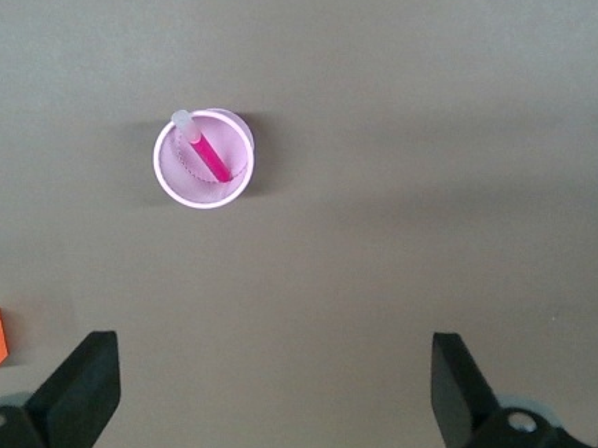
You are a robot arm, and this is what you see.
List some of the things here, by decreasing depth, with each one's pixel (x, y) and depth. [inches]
pink cup: [179, 169]; 21.6 in
pink marker: [182, 120]; 18.2 in

